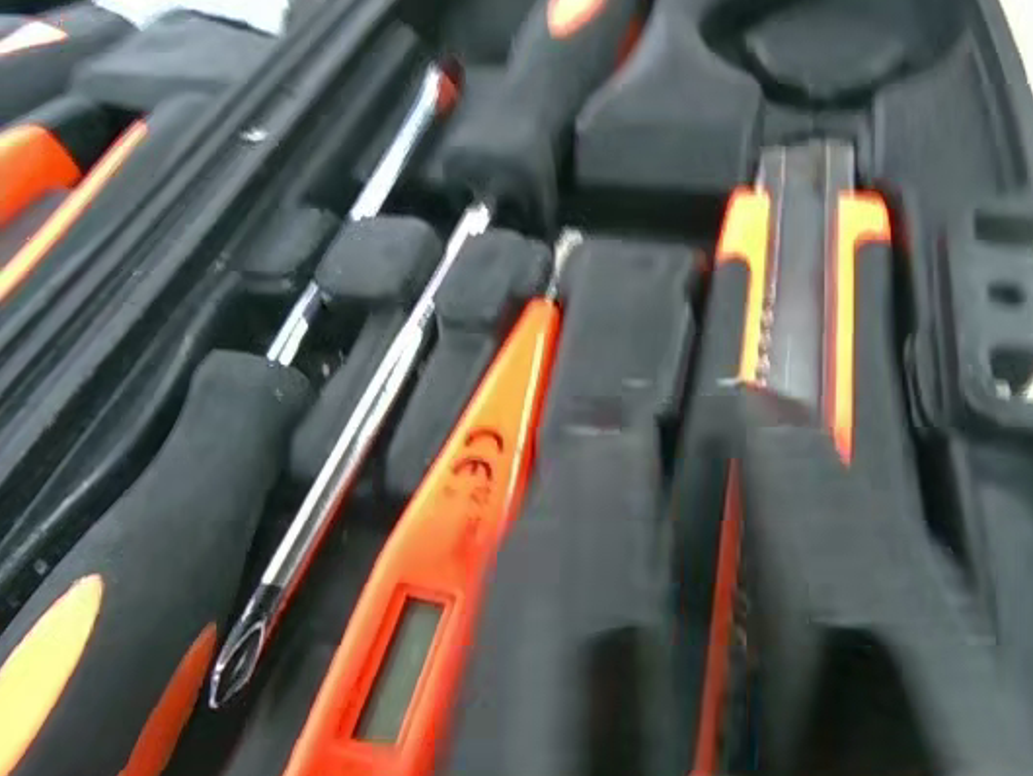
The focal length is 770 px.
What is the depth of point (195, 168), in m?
0.146
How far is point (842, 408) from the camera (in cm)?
10.0
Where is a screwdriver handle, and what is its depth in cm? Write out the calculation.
Position in the image: (104, 658)
Opposite edges: (58, 563), (217, 628)
Size in pixels = √((217 - 58)² + (628 - 563)²) = 172 px
Actual size ≈ 2.2 cm
Depth = focal length × actual size / size in pixels = 770 × 2.2 / 172 = 9.8 cm
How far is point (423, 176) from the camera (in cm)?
15.8
